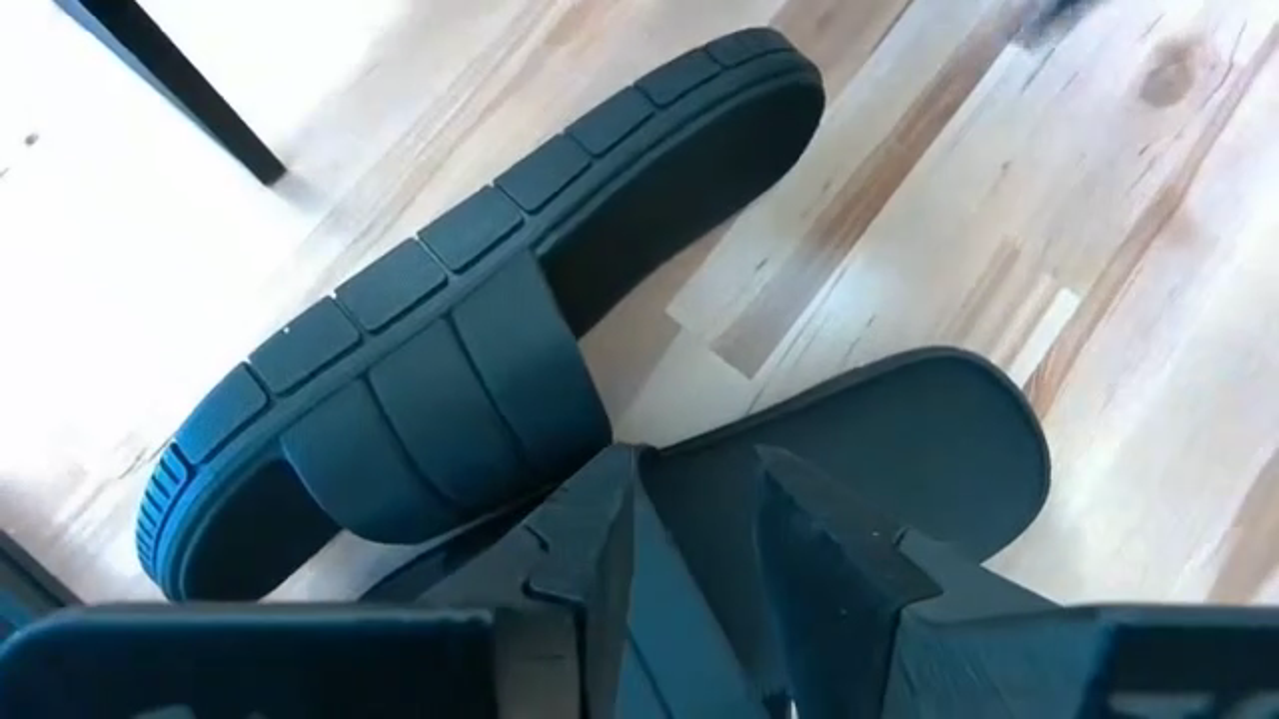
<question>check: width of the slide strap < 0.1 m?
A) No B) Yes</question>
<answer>B</answer>
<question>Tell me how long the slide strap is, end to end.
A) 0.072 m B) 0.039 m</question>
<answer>A</answer>
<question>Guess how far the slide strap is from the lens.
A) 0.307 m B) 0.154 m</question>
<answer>B</answer>
